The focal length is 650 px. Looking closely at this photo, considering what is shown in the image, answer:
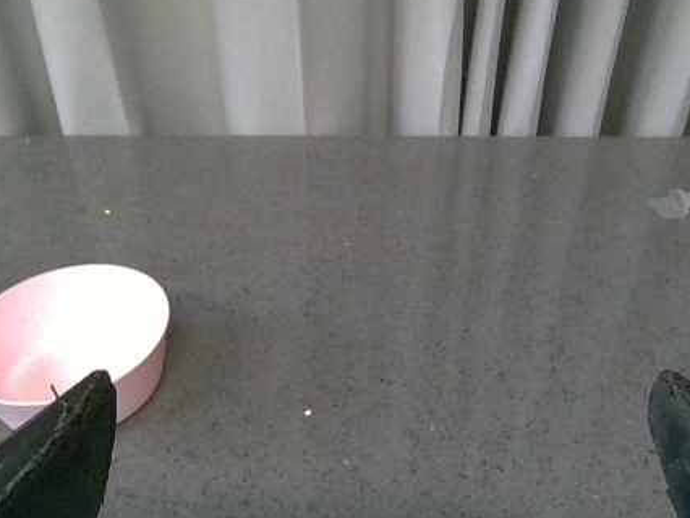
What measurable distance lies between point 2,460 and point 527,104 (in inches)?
25.88

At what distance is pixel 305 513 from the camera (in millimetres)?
320

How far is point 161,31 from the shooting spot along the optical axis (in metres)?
0.653

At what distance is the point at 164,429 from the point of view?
0.361m

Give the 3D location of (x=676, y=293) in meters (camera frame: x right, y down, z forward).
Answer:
(0.240, 0.025, 0.472)

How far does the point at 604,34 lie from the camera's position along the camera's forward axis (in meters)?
0.616

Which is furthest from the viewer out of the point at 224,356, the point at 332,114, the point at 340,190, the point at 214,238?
the point at 332,114

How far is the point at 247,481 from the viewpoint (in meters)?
0.334

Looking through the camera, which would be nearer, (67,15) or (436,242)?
(436,242)

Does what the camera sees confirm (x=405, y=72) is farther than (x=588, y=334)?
Yes

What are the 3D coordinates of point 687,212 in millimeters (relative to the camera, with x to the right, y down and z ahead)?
(298, -40, 565)

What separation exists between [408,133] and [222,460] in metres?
0.448

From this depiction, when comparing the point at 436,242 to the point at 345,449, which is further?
the point at 436,242

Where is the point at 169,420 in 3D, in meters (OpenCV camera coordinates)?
(-0.100, 0.092, 0.366)

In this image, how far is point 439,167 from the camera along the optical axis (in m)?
0.636

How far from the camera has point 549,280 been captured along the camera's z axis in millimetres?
482

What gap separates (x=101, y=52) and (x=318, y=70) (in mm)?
220

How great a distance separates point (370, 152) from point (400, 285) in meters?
0.229

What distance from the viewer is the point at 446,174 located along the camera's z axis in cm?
62.6

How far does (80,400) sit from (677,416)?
3.35 inches

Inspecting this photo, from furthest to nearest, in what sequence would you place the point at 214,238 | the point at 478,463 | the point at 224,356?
the point at 214,238 → the point at 224,356 → the point at 478,463

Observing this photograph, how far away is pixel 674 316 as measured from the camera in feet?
1.479

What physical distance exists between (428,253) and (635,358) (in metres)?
0.168
